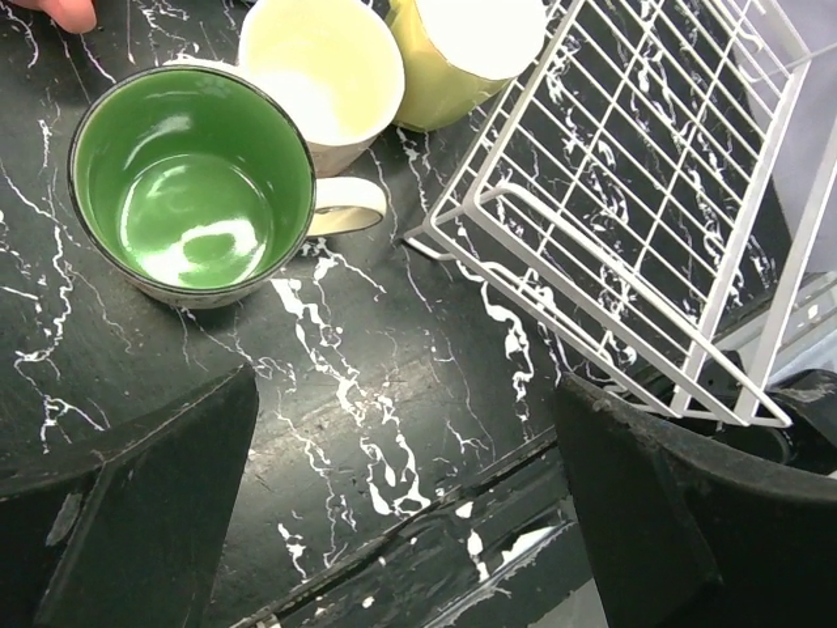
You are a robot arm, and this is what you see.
[request] left or right for the rack at (615, 170)
[reply] Right
[request] How far should I advance the hand so its fingertips are level with the green mug at (196, 190)? I need it in centimeters.
[reply] 17.6 cm
[request] The green mug at (196, 190), left of the hand or right of it?
[reply] Left
[request] Please report the distance between the lens and the rack at (615, 170). I need it in centimeters.
[reply] 45.9 cm
